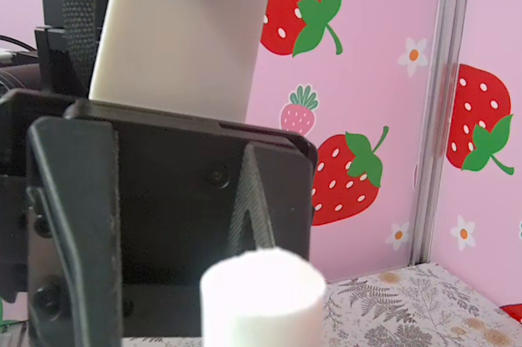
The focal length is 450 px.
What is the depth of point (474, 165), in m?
0.82
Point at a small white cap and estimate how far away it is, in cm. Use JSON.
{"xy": [262, 339], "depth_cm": 6.1}
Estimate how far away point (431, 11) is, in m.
0.80
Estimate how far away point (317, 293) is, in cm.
6.5
